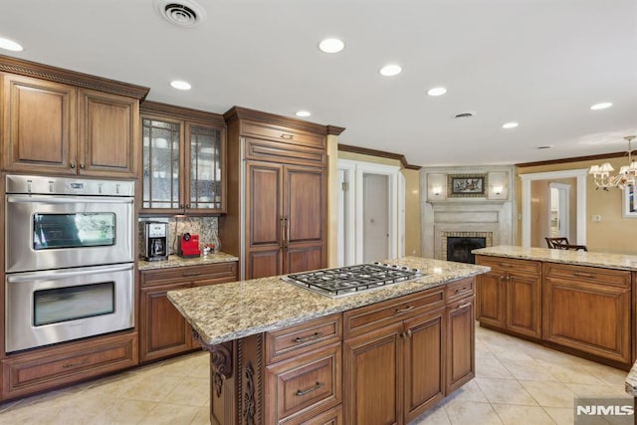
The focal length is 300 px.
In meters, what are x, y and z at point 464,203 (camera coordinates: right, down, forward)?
(3.32, -0.20, 6.85)

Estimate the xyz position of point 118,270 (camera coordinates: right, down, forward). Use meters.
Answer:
(-1.67, 0.48, 2.51)

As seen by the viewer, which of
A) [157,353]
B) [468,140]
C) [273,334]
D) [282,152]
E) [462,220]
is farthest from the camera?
[462,220]

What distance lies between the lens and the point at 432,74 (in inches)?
90.9

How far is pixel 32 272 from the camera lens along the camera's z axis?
2.19m

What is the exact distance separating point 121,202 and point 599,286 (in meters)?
4.24

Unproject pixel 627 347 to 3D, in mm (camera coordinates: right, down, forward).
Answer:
(2635, 1154, 2562)

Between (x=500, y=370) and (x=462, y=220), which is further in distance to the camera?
(x=462, y=220)

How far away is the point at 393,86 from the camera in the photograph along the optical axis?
2.54 meters

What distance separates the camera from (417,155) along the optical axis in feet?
18.9

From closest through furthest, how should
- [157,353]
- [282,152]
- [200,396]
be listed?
1. [200,396]
2. [157,353]
3. [282,152]

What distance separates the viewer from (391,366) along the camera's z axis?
173 cm

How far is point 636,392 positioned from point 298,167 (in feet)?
10.1

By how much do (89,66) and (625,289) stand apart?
184 inches

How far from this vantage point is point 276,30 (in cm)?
176

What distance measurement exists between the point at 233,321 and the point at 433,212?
6.57 m

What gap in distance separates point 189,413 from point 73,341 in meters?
1.10

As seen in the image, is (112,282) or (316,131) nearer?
(112,282)

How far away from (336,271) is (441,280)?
0.72 m

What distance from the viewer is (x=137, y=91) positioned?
258 centimetres

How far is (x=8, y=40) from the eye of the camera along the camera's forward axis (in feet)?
6.17

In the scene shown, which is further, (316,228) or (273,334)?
(316,228)

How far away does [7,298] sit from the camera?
2115mm
